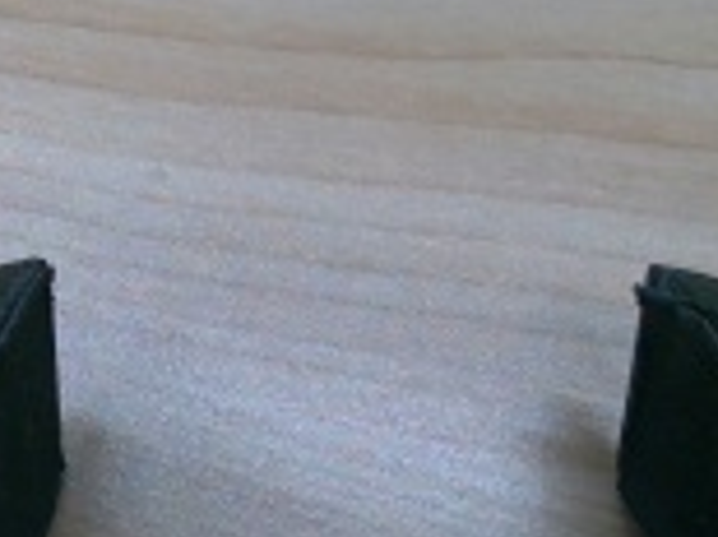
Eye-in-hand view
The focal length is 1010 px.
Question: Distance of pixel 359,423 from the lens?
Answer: 109 millimetres

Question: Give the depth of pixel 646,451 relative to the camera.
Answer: 93 millimetres

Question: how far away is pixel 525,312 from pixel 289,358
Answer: 28 millimetres

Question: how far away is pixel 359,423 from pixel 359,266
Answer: 20 millimetres

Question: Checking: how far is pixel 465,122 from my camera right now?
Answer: 131 millimetres

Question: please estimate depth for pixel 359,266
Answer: 119 millimetres

